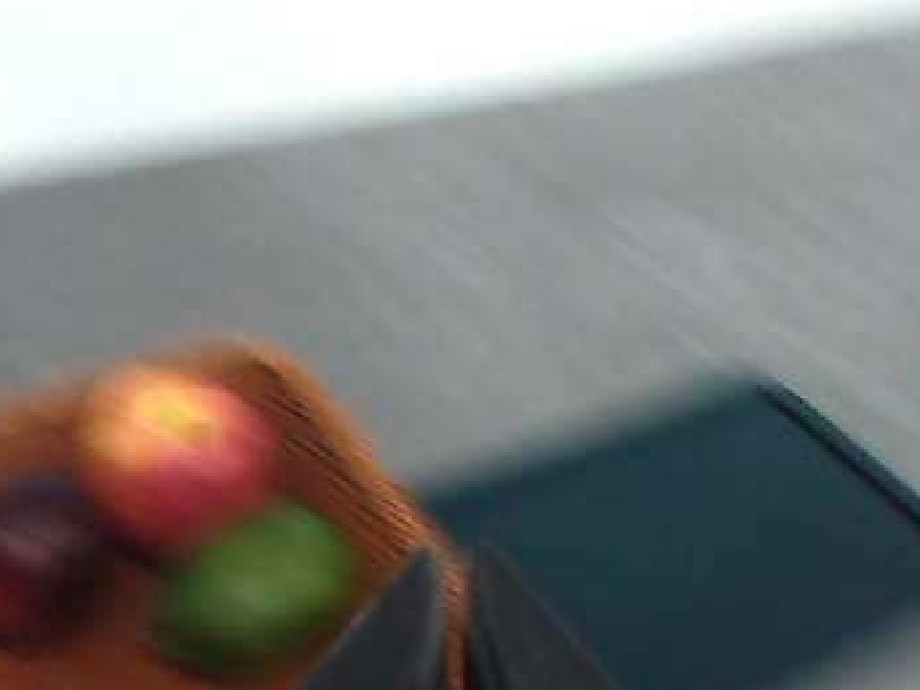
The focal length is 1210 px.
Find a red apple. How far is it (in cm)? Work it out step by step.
Pixel: (177, 455)
Edges: (95, 493), (247, 404)
Size in the image = sqrt((247 - 95)^2 + (493 - 404)^2) = 176 px
Actual size ≈ 6.9 cm
Depth = focal length * actual size / size in the image = 1210 * 6.9 / 176 = 47.4 cm
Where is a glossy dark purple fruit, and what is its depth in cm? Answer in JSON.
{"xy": [28, 549], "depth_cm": 45.3}
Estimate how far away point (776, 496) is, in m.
0.60
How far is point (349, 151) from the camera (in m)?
0.86
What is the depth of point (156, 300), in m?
0.69
